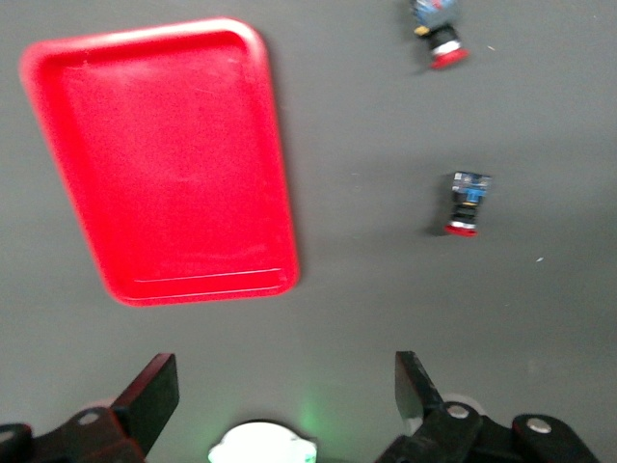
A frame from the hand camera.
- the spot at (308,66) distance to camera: 41.5 cm
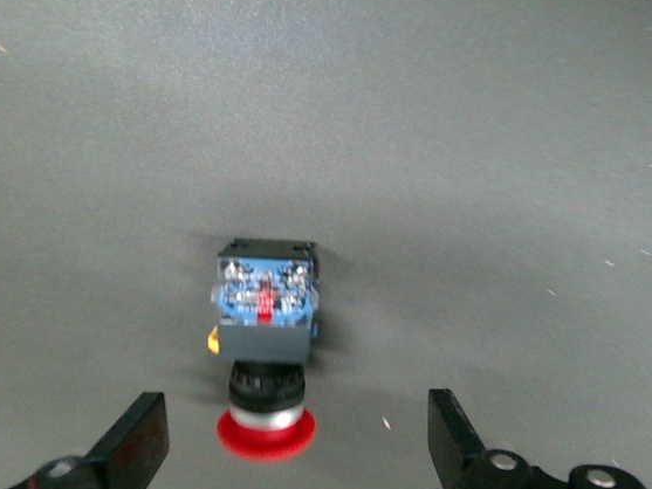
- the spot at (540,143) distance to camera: 17.0 cm
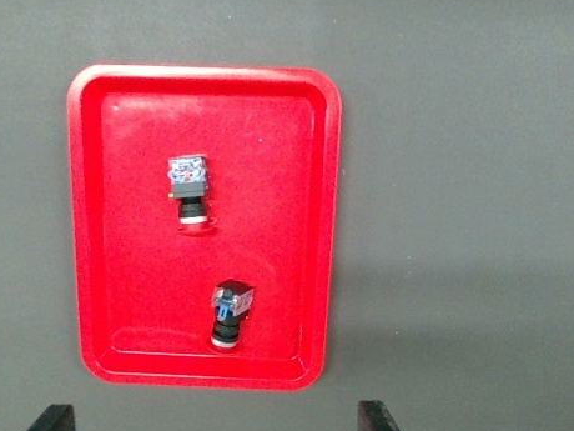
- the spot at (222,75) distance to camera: 47.6 cm
